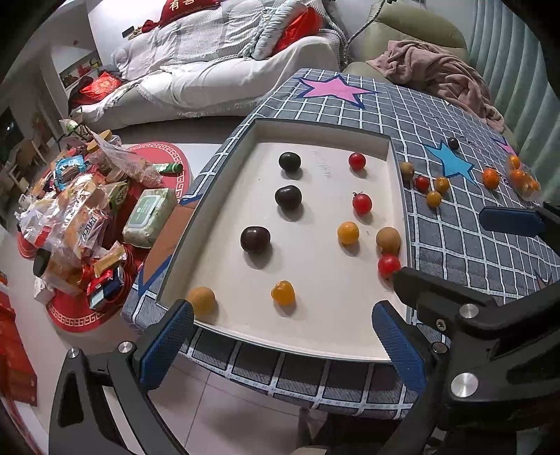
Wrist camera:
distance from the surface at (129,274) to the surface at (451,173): 66 centimetres.
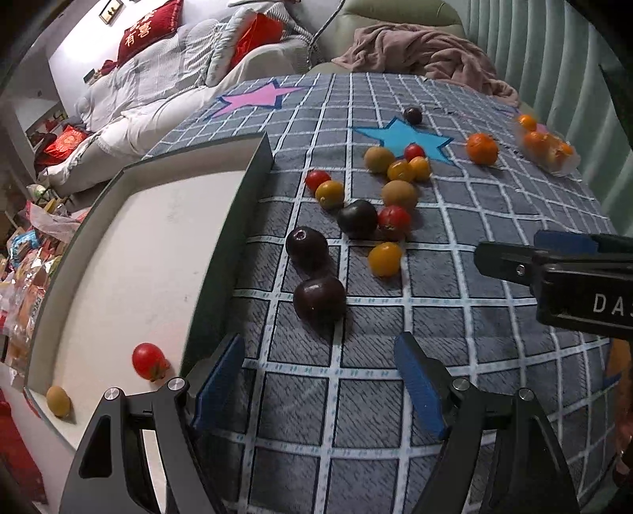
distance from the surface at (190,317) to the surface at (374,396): 12 centimetres.
